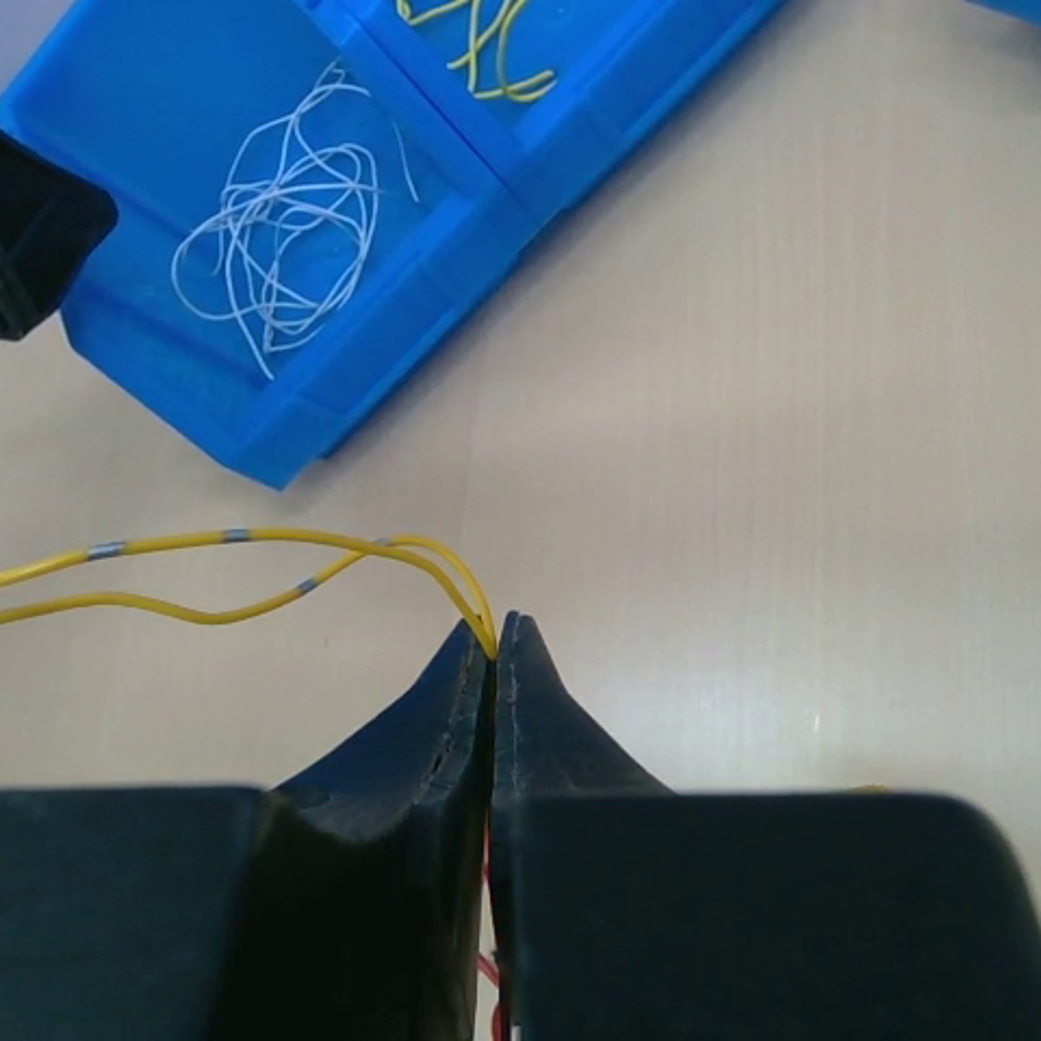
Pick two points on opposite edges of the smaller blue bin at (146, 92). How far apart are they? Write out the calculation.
Actual size ≈ 14.9 cm
Edge pixels: (79, 352), (381, 50)
Apparent size = √((381 − 79)² + (352 − 50)²) = 427 px
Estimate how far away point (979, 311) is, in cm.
26.0
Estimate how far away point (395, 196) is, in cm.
40.9
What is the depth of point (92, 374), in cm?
51.0
